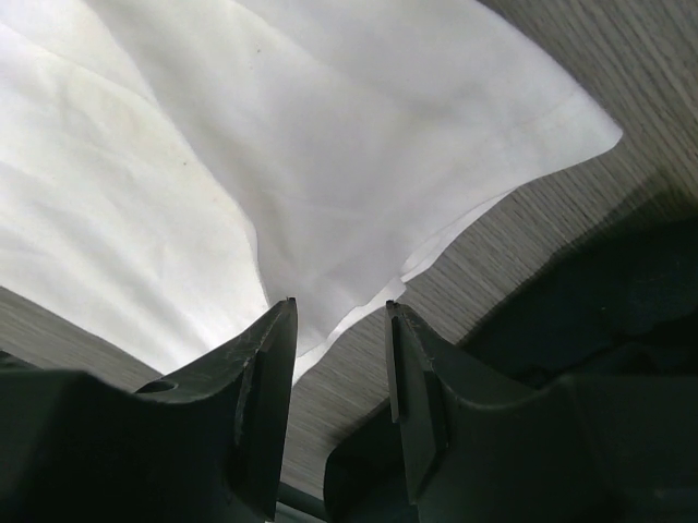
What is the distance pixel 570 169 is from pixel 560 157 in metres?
0.027

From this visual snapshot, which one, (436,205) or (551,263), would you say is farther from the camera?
(551,263)

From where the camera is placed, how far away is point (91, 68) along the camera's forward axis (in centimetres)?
14.2

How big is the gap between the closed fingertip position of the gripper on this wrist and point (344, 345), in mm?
70

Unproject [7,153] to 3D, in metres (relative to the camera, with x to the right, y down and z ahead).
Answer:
(-0.126, -0.040, 0.155)

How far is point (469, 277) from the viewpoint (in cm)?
19.7

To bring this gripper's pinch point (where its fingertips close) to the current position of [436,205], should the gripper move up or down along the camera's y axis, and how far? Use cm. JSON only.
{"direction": "up", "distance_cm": 4.0}

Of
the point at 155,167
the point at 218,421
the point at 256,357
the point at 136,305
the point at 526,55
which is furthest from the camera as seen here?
the point at 136,305

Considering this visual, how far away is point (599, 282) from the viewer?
18.1 cm

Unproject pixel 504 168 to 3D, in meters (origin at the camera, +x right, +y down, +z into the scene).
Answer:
(0.057, -0.034, 0.158)

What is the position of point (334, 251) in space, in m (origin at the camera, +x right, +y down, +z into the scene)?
(-0.007, -0.004, 0.181)

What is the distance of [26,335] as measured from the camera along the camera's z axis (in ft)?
0.659

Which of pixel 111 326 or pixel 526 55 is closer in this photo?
pixel 526 55

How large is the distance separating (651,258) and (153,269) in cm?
20.4

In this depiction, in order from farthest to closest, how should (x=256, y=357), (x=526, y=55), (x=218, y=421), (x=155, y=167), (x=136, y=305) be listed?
(x=136, y=305) → (x=155, y=167) → (x=526, y=55) → (x=256, y=357) → (x=218, y=421)

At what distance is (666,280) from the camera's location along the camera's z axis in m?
0.167

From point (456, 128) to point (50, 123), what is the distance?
0.476 feet

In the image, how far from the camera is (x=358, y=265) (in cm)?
18.5

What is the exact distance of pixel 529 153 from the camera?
152mm

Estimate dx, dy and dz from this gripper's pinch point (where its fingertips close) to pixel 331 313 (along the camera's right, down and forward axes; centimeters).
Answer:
(-0.6, 0.6, 4.7)

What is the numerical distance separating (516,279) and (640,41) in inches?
4.03

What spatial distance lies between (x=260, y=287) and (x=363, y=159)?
7.2 centimetres

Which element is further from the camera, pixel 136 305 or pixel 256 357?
pixel 136 305

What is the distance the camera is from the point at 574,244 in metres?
0.190

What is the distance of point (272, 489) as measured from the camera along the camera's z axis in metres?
0.103

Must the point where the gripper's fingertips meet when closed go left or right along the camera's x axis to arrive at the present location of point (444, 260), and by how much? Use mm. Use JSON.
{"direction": "right", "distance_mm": 45}

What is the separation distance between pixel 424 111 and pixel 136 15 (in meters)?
0.100
